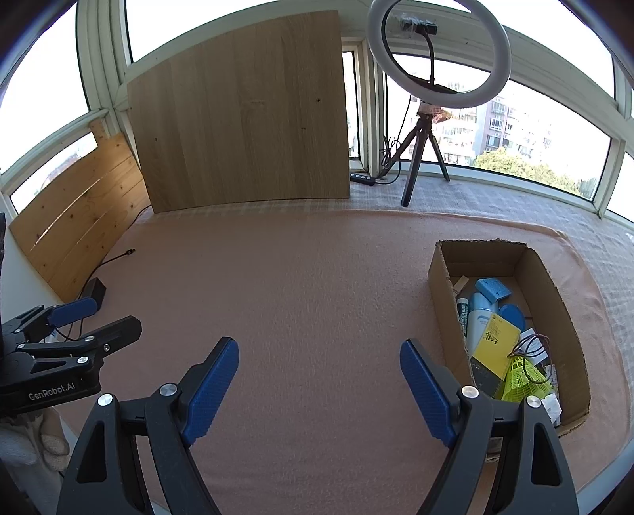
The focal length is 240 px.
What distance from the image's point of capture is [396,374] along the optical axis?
9.47 inches

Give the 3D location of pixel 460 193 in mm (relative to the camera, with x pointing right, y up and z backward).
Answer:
(330, 188, -477)

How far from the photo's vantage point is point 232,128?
423 mm

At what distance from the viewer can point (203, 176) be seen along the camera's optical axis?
49.8 cm

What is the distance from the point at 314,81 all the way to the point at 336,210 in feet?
0.863

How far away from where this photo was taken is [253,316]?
12.32 inches

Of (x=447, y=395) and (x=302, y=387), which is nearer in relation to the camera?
(x=447, y=395)

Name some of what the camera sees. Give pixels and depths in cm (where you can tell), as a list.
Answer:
- cardboard box (560, 307)
- purple hair tie (529, 349)
- wooden board (241, 115): 40.3 cm
- yellow shuttlecock (525, 378)
- pink-covered table (300, 277): 35.1 cm
- tripod (416, 153): 40.8 cm

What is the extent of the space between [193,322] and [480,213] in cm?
56.6

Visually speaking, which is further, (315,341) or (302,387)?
(315,341)

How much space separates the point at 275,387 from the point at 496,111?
762 millimetres

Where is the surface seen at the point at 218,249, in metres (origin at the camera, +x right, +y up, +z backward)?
(-0.183, 0.046, -0.420)

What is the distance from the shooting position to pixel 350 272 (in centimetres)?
34.7

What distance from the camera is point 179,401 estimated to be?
64 millimetres

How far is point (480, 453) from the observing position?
4.1 cm

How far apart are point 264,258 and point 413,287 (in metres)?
0.233

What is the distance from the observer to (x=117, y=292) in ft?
1.235

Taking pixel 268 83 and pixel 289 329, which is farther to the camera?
pixel 268 83
